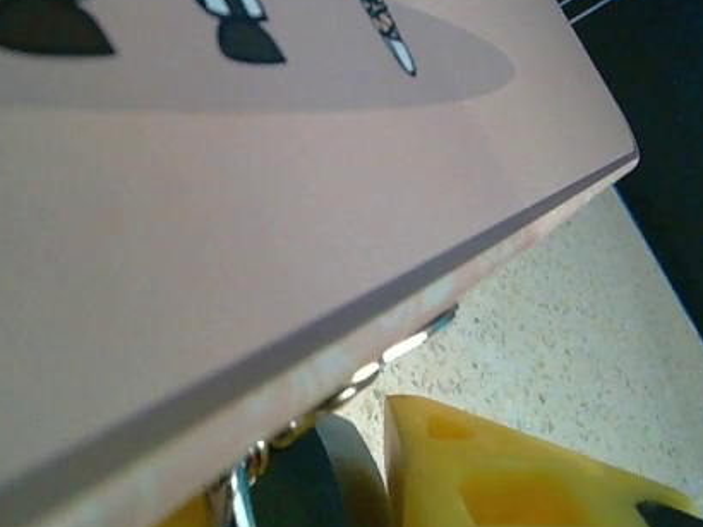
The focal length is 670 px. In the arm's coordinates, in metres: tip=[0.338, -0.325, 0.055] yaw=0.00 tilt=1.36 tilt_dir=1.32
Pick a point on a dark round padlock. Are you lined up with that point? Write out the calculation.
Dark round padlock: pixel (302, 505)
Spot straight below the gripper: (134, 497)
Error right in the picture ≈ -0.007 m (as if seen from straight overhead; perspective puts the point's pixel right of the landing spot)
Error up in the picture ≈ -0.013 m
Picture right, in the arm's axes = (cos(yaw), sin(yaw)) = (cos(0.00), sin(0.00)) = (1.000, 0.000)
Picture up, in the arm's axes = (-sin(yaw), cos(yaw)) = (0.000, 1.000)
Move = error right × picture right + error up × picture up = -0.007 × (1.000, 0.000) + (-0.013) × (0.000, 1.000) = (-0.007, -0.013) m
Target = tip + move = (0.338, -0.325) + (-0.007, -0.013) = (0.331, -0.338) m
Distance to move = √((-0.007)² + (-0.013)²) = 0.015 m
Lined up (within 0.02 m)? 0.015 < 0.02, so yes
